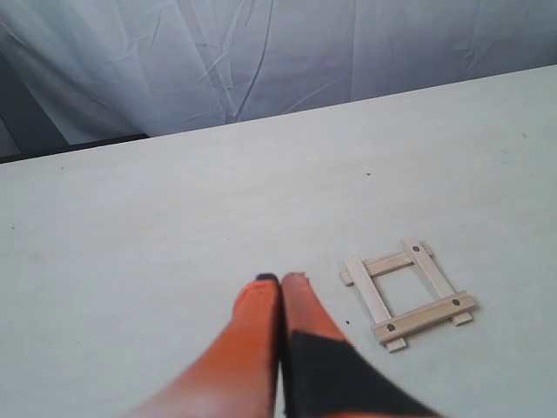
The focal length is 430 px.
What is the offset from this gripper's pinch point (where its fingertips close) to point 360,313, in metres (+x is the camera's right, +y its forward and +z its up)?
(0.086, 0.329, -0.097)

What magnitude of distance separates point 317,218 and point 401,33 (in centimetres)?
46.4

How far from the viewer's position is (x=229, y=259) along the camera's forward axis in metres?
0.511

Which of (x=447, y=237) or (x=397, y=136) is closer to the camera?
(x=447, y=237)

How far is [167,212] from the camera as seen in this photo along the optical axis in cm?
57.6

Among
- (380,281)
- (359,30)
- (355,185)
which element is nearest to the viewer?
(380,281)

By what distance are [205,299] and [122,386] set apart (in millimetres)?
114

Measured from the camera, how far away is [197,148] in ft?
2.237

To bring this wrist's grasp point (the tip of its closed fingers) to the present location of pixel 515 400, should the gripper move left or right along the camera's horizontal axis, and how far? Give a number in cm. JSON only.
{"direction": "right", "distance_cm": 20.6}

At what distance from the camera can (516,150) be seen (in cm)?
63.5

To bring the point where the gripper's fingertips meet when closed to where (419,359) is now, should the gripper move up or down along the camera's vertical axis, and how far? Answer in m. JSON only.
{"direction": "down", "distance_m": 0.128}

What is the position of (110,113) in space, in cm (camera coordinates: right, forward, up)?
(-35.5, 92.1, 16.2)

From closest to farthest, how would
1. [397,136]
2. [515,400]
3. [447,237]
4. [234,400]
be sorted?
[234,400], [515,400], [447,237], [397,136]

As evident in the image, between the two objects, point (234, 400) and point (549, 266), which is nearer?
point (234, 400)

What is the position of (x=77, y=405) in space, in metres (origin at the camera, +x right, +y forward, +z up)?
(-0.183, 0.395, -0.197)

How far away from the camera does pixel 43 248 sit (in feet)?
1.772

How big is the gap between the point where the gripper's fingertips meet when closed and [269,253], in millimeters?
397

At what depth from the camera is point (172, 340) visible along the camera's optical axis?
1.437 ft

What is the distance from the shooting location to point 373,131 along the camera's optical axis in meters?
0.690

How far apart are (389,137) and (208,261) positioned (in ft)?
1.148

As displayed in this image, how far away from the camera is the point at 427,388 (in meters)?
0.388

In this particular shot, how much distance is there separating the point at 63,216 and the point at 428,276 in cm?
47.1

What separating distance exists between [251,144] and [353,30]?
30.9cm

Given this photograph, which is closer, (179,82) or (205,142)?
(205,142)

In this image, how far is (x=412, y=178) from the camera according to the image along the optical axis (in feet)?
1.973

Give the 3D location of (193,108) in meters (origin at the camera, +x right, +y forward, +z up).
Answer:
(-0.165, 0.850, 0.161)

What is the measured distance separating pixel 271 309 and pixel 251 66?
758 mm
